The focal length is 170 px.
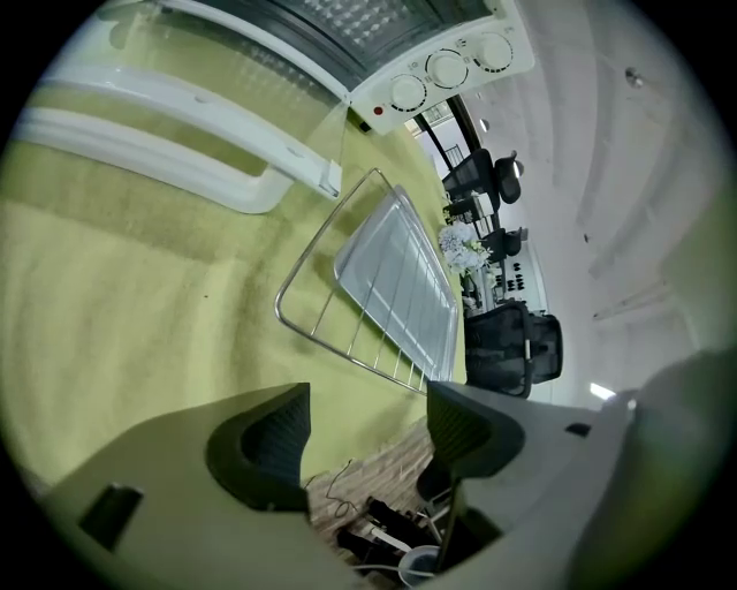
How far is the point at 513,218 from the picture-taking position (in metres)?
4.248

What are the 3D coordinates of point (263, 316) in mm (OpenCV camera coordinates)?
(-65, 11, 97)

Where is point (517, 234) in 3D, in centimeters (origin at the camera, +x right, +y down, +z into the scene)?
(115.7, -49.6, 108.5)

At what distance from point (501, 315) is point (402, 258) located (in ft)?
2.991

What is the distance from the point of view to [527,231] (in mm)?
4193

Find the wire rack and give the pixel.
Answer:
[334,323]

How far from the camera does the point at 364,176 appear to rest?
0.641 feet

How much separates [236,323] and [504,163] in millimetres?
1192

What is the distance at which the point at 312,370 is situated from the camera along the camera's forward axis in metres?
0.117

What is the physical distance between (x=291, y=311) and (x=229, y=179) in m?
0.090

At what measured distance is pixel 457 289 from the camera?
0.496m

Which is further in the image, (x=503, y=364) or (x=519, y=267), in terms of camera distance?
(x=519, y=267)

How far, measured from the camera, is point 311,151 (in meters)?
0.079

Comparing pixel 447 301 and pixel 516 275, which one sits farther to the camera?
pixel 516 275

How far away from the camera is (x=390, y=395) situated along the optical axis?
0.598 feet

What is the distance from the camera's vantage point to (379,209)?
181 mm

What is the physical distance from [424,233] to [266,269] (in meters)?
0.263
